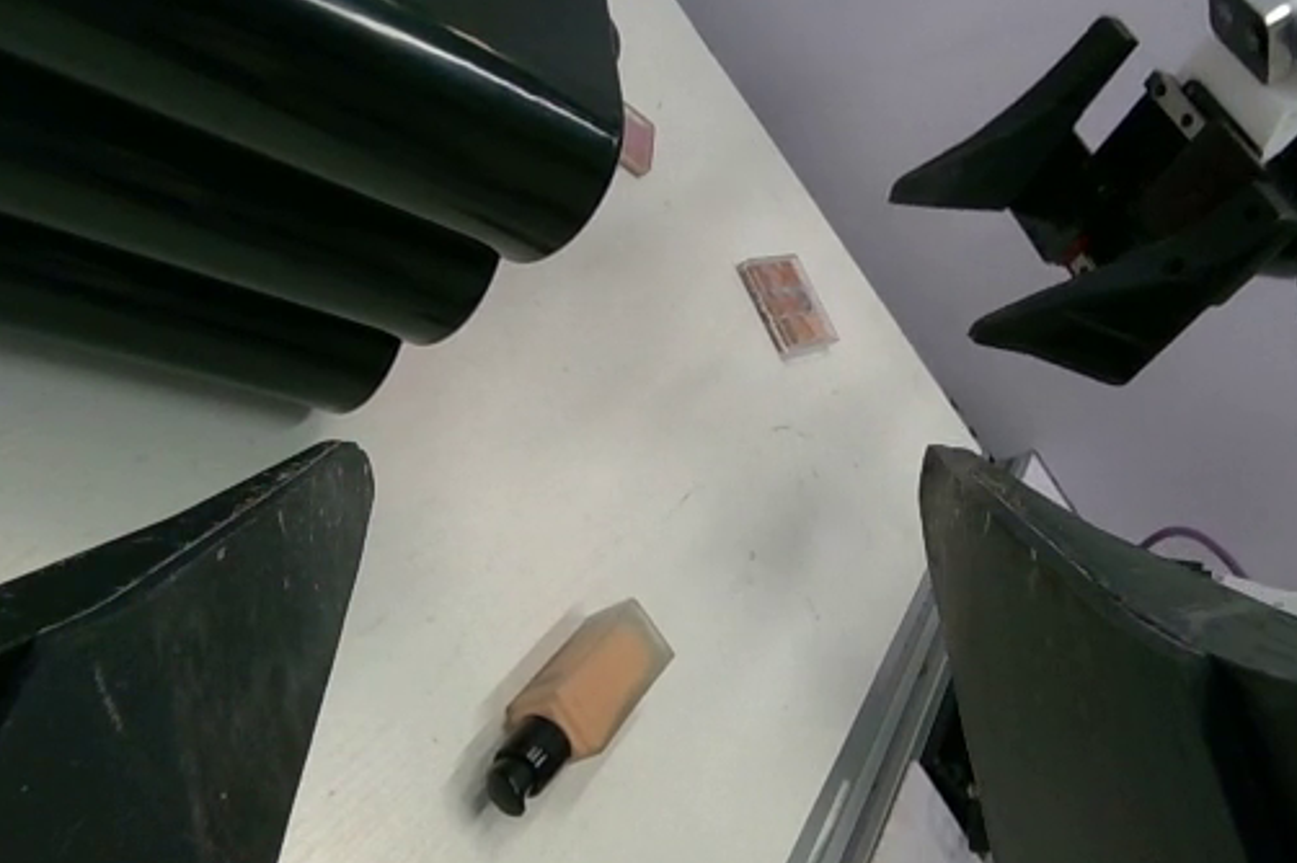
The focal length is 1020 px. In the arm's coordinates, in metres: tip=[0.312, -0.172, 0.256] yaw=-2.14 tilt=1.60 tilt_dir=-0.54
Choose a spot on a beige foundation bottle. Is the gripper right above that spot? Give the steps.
Beige foundation bottle: at (595, 680)
Where the gripper would land: (73, 828)
Gap right in the picture ≈ 0.158 m
Gap up in the picture ≈ 0.082 m
Picture right, in the arm's axes = (cos(yaw), sin(yaw)) = (cos(-2.14), sin(-2.14)) = (-0.539, -0.842)
Picture up, in the arm's axes = (-sin(yaw), cos(yaw)) = (0.842, -0.539)
Move = gap right * picture right + gap up * picture up = 0.158 * (-0.539, -0.842) + 0.082 * (0.842, -0.539) = (-0.016, -0.177) m
New position = tip + move = (0.312, -0.172) + (-0.016, -0.177) = (0.296, -0.349) m
Distance to move = sqrt((-0.016)^2 + (-0.177)^2) = 0.178 m
Lined up (within 0.02 m)? 0.178 >= 0.02, so no
